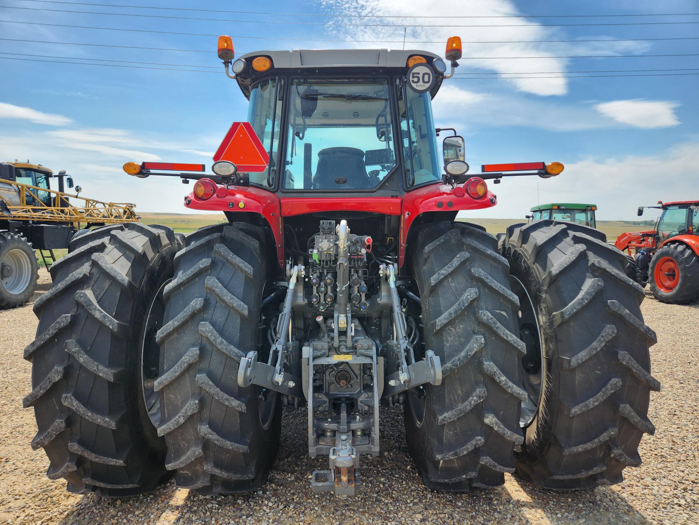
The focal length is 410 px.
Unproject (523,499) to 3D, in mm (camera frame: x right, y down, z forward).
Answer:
(1062, 1448, 2504)

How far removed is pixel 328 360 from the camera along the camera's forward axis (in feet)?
7.42

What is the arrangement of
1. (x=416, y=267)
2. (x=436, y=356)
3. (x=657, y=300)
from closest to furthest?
(x=436, y=356), (x=416, y=267), (x=657, y=300)

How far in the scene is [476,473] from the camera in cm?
215

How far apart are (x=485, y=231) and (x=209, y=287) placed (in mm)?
1666

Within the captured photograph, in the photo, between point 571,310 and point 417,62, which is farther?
point 417,62

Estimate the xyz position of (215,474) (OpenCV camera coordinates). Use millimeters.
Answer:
(-682, 1072, 2080)

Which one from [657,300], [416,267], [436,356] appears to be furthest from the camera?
[657,300]

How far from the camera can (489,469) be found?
7.27 feet

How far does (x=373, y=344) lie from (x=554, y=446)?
3.85 ft

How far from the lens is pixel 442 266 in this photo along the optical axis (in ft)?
7.78

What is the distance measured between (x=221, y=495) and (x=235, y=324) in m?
1.13

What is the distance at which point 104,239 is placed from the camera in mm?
2525

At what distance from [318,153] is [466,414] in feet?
6.59

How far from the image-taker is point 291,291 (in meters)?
2.42

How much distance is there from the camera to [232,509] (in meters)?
2.36

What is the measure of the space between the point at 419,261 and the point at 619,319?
1.13 metres

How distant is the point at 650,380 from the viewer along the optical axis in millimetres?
2211

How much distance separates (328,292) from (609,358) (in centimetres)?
160

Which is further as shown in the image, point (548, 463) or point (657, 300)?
point (657, 300)

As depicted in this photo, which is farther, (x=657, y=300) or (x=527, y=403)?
(x=657, y=300)

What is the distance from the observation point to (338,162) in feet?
9.67

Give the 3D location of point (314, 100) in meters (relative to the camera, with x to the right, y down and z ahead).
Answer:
(-0.25, -1.17, 2.98)
